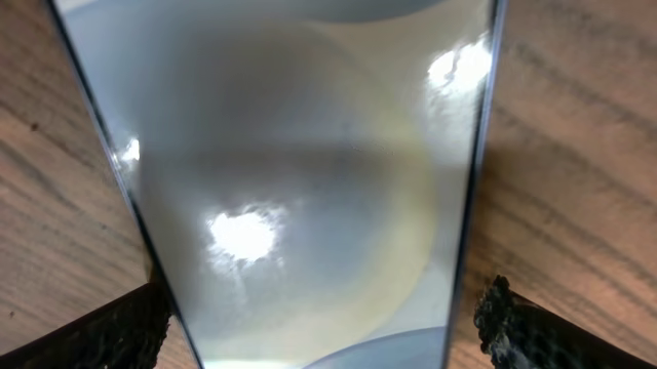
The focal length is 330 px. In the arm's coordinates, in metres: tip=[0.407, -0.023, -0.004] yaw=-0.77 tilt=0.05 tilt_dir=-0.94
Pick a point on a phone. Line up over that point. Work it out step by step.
Phone: pixel (288, 112)
Where the gripper would land: (325, 294)
Error right in the image ≈ -0.008 m
Error up in the image ≈ 0.055 m
Image right, in the arm's axes = (cos(yaw), sin(yaw)) = (cos(-0.77), sin(-0.77)) = (0.718, -0.696)
Image up, in the arm's axes = (-sin(yaw), cos(yaw)) = (0.696, 0.718)
Move = error right × image right + error up × image up = -0.008 × (0.718, -0.696) + 0.055 × (0.696, 0.718) = (0.033, 0.045) m
Goal = tip + move = (0.407, -0.023) + (0.033, 0.045) = (0.440, 0.022) m
Length of the move = √(0.033² + 0.045²) = 0.056 m
Already lined up (within 0.02 m)? 0.056 ≥ 0.02, so no
